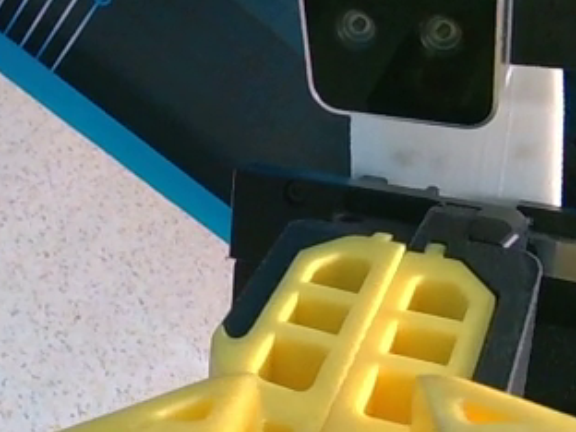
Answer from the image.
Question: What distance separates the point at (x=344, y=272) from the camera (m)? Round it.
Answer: approximately 0.14 metres

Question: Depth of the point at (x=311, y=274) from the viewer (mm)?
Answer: approximately 137 millimetres

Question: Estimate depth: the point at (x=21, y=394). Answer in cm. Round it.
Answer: approximately 46 centimetres

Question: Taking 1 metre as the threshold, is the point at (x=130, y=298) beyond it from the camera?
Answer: no

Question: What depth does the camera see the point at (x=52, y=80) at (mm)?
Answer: approximately 698 millimetres

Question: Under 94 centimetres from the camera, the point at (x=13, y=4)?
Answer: yes

